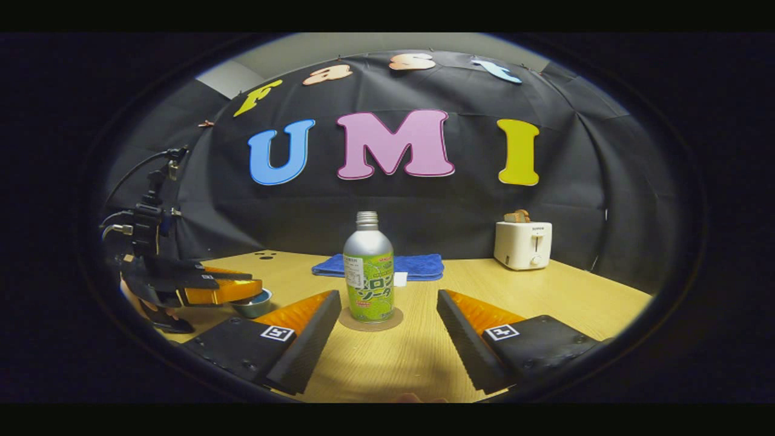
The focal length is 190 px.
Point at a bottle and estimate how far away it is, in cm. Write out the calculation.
Pixel: (369, 272)
Endpoints: (344, 268), (393, 266)
Apparent size = sqrt((393 - 344)**2 + (268 - 266)**2) = 49 px
True size ~ 6.6 cm
Distance = focal length * true size / apparent size = 190 * 6.6 / 49 = 25.6 cm
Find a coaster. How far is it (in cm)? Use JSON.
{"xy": [372, 326], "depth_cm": 24.8}
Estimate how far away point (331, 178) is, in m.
0.613
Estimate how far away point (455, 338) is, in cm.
9.4
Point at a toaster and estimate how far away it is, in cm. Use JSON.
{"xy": [523, 244], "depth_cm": 39.8}
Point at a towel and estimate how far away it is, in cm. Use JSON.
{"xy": [417, 266], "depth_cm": 49.8}
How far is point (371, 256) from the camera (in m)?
0.232
